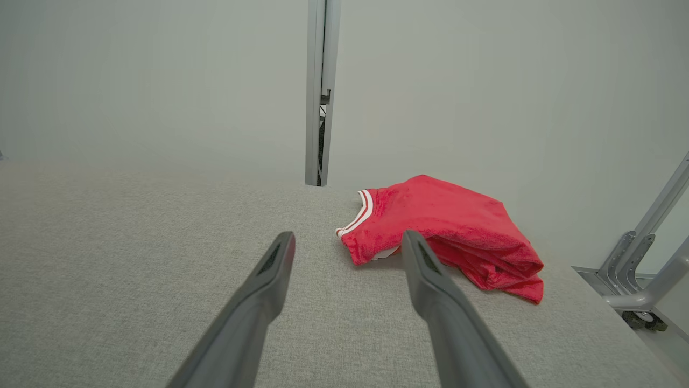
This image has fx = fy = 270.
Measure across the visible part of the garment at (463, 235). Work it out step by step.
Actual span ≈ 19.4 cm
Endpoints: (359, 213), (536, 251)
Apparent span = √((536 - 359)² + (251 - 213)²) = 181 px
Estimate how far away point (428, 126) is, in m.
0.705
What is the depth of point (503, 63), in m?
0.625
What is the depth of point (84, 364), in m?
0.176
